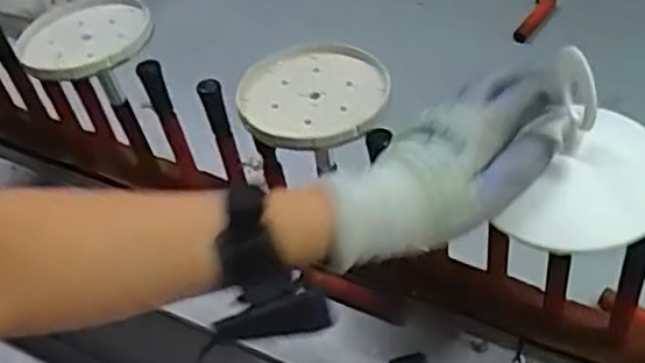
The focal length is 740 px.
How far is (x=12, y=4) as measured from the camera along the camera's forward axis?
99.4 cm

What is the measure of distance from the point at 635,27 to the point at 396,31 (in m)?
0.319

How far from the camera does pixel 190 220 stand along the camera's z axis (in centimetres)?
41.1

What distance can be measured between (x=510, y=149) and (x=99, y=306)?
0.241m

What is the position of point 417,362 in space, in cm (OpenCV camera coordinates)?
(7.6, 14.6, 58.6)

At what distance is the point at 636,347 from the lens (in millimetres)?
533

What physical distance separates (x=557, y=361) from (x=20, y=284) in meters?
0.385

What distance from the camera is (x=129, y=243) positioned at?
0.399 m

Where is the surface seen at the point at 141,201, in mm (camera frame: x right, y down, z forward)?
(-97, 11, 414)

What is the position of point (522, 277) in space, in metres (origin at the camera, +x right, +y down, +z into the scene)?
(0.165, 0.079, 0.596)

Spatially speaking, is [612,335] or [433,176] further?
[612,335]

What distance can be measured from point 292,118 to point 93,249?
0.190m

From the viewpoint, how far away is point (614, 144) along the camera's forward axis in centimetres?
43.7

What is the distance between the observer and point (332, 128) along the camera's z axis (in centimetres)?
51.9

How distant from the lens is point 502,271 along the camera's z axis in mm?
605

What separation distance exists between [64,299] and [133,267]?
1.43 inches

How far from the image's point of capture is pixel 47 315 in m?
0.390

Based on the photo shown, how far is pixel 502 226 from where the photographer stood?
1.394 ft

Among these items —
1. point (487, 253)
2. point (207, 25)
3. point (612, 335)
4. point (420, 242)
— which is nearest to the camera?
point (420, 242)

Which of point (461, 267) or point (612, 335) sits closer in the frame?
point (612, 335)

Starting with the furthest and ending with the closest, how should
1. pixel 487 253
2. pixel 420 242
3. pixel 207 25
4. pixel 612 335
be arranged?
pixel 207 25
pixel 487 253
pixel 612 335
pixel 420 242

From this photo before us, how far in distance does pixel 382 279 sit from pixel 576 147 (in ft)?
0.806

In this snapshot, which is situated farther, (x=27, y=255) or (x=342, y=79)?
(x=342, y=79)
